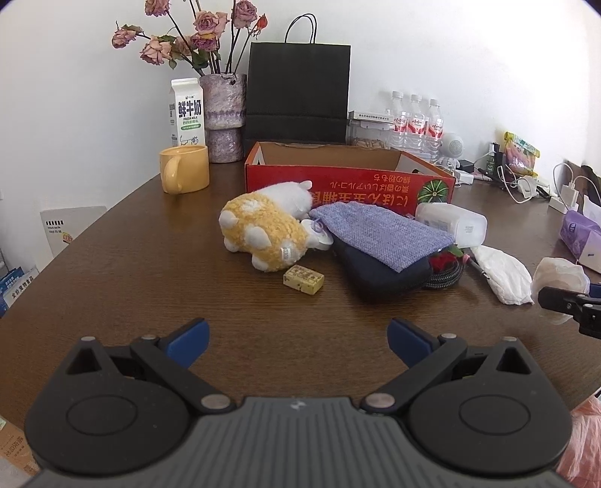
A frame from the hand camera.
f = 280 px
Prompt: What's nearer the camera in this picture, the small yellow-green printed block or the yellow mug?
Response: It looks like the small yellow-green printed block is nearer.

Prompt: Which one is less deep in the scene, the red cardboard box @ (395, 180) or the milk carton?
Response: The nearer one is the red cardboard box.

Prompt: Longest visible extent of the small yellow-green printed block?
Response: About 1.3 inches, I think.

